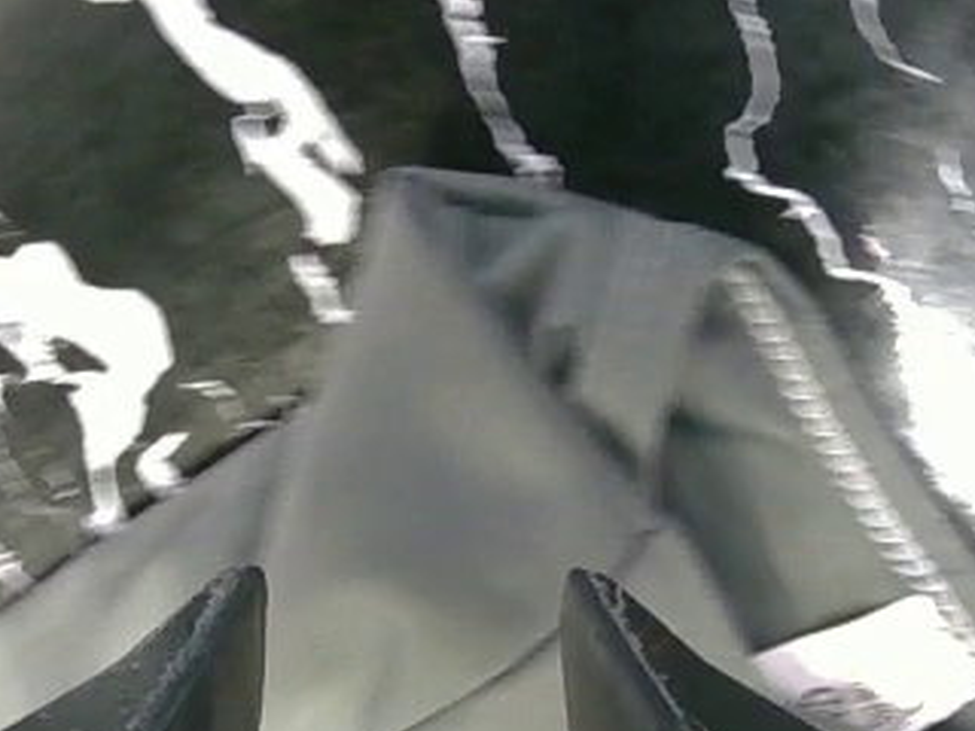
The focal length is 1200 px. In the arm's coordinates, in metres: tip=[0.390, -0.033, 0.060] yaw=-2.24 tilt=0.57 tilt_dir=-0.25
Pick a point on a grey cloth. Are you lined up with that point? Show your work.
Grey cloth: at (571, 385)
Where the gripper would land: (470, 496)
Error right in the picture: about 0.014 m
Error up in the picture: about 0.018 m
Picture right, in the arm's axes = (cos(yaw), sin(yaw)) = (cos(-2.24), sin(-2.24)) = (-0.620, -0.784)
Picture up, in the arm's axes = (-sin(yaw), cos(yaw)) = (0.784, -0.620)
Move = error right * picture right + error up * picture up = 0.014 * (-0.620, -0.784) + 0.018 * (0.784, -0.620) = (0.005, -0.022) m
New position = tip + move = (0.390, -0.033) + (0.005, -0.022) = (0.395, -0.055) m
Length of the move = sqrt(0.005^2 + (-0.022)^2) = 0.023 m
Lined up (within 0.02 m)? 0.023 >= 0.02, so no
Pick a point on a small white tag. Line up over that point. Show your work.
Small white tag: at (888, 674)
Where the gripper would land: (470, 496)
Error right in the picture: about 0.065 m
Error up in the picture: about -0.033 m
Picture right, in the arm's axes = (cos(yaw), sin(yaw)) = (cos(-2.24), sin(-2.24)) = (-0.620, -0.784)
Picture up, in the arm's axes = (-sin(yaw), cos(yaw)) = (0.784, -0.620)
Move = error right * picture right + error up * picture up = 0.065 * (-0.620, -0.784) + (-0.033) * (0.784, -0.620) = (-0.066, -0.031) m
New position = tip + move = (0.390, -0.033) + (-0.066, -0.031) = (0.324, -0.064) m
Length of the move = sqrt((-0.066)^2 + (-0.031)^2) = 0.073 m
Already lined up (within 0.02 m)? 0.073 >= 0.02, so no
